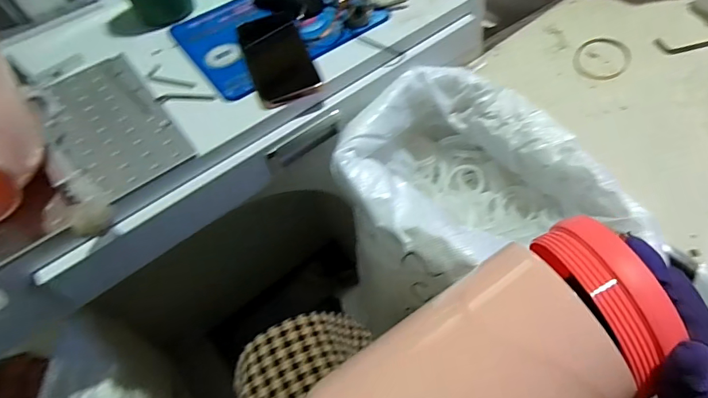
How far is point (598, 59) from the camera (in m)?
0.707
